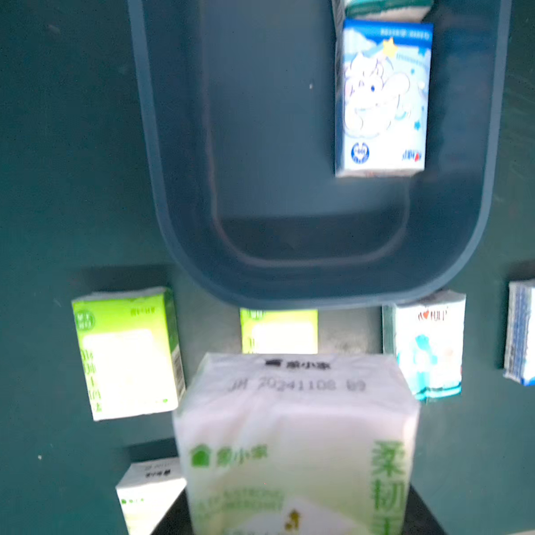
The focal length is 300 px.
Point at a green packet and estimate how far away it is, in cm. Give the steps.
Location: (126, 322)
Edges: (121, 292), (138, 414)
Size in the image = √((138 − 121)² + (414 − 292)²) = 123 px
Actual size ≈ 7.3 cm
Distance from the camera = focal length × actual size / size in the image = 300 × 7.3 / 123 = 17.8 cm
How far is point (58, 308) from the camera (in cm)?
19.7
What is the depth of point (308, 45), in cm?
18.1
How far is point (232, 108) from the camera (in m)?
0.183
